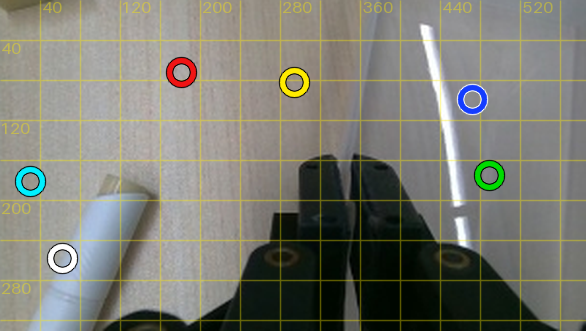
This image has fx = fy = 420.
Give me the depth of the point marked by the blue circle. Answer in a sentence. The camera is 12.4 centimeters from the point marked by the blue circle.
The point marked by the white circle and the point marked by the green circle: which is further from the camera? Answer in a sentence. I think the point marked by the green circle.
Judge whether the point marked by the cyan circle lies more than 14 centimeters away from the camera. no
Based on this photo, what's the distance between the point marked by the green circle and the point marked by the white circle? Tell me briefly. About 11.4 centimeters.
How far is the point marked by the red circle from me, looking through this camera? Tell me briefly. About 11.9 centimeters.
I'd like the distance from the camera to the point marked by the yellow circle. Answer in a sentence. It's roughly 12.1 centimeters from the lens.
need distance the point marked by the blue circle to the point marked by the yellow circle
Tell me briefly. Best guess: 5.3 centimeters.
